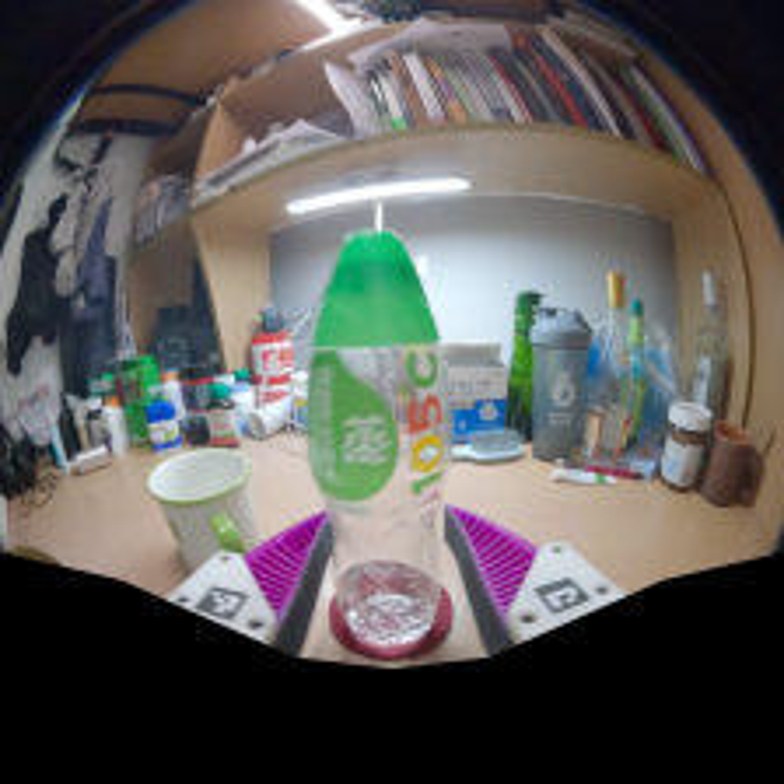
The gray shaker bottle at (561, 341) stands 204 mm high.
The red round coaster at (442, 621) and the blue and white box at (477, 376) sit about 352 mm from each other.
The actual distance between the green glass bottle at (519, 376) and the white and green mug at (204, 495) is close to 478 mm.
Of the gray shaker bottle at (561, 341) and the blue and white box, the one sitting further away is the blue and white box.
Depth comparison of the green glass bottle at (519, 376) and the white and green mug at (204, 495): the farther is the green glass bottle.
